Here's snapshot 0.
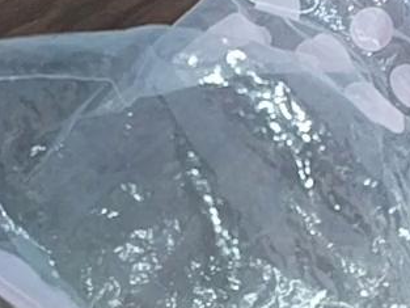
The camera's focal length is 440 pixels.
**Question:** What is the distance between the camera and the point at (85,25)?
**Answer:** About 22.7 cm from the camera.

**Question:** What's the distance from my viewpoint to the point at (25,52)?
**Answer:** About 20.2 cm from the camera.

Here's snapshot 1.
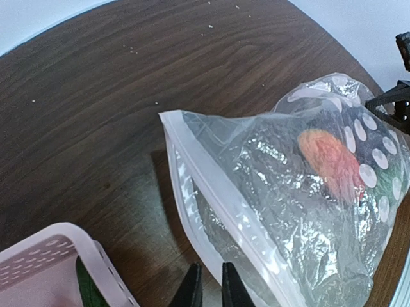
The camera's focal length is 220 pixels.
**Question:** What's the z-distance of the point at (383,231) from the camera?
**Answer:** I'd estimate 16.6 cm.

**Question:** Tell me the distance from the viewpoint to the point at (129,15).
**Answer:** The point at (129,15) sits about 27.6 cm away.

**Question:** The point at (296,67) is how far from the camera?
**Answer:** It's roughly 32.4 cm from the lens.

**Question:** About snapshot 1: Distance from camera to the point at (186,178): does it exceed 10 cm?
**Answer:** yes

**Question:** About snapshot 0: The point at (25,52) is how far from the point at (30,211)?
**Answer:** The distance is about 8.2 cm.

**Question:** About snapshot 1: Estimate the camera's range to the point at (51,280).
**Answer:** Looks like 13.7 cm.

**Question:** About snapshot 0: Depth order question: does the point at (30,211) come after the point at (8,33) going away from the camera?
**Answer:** no

